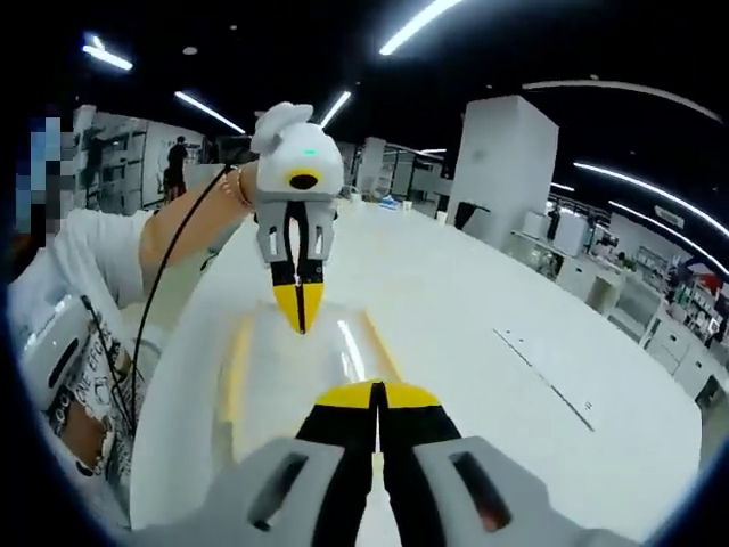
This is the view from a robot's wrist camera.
Depth to the surface at (x=293, y=313), please. Measure in m.
0.2 m
Tell me by how much the surface at (x=378, y=168) is farther from the camera than the surface at (x=572, y=177). Measure in m.
2.2 m
The surface at (x=367, y=97) — depth? Measure in m.
3.6 m
The surface at (x=277, y=374) is how far from the camera? Measure in m.
0.3 m
